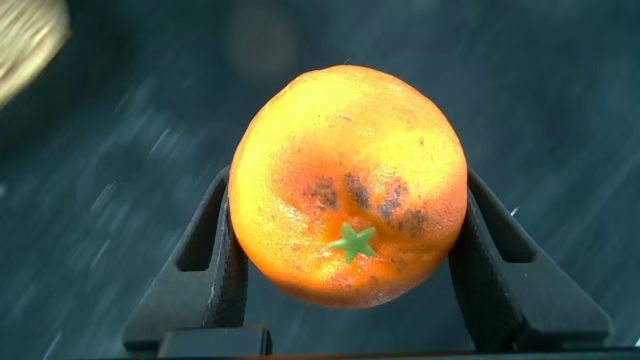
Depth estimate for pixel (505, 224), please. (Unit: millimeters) 89 mm.
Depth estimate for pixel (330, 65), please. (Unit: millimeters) 205 mm.
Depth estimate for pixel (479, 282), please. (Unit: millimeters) 83 mm.
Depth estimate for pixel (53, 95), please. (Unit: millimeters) 165 mm.
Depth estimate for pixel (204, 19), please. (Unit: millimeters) 184 mm.
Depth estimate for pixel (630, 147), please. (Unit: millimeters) 284 mm.
